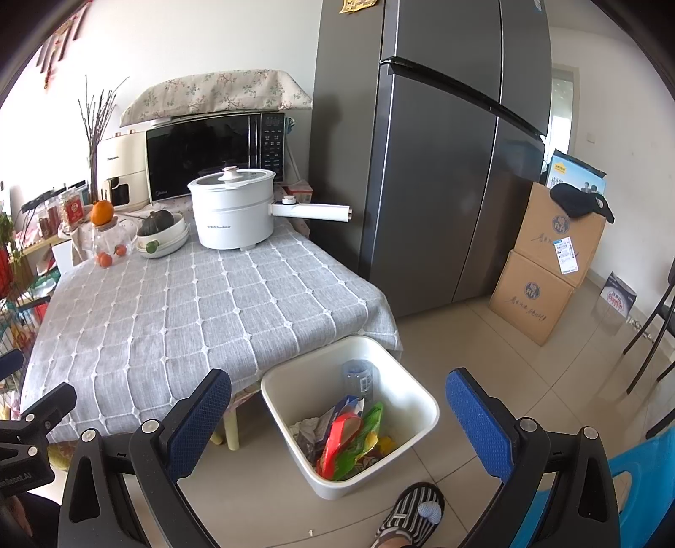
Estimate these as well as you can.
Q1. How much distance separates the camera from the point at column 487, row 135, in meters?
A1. 0.595 m.

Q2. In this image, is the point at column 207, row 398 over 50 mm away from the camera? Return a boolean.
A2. True

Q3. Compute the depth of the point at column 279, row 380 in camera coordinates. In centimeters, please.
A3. 41.0 cm.

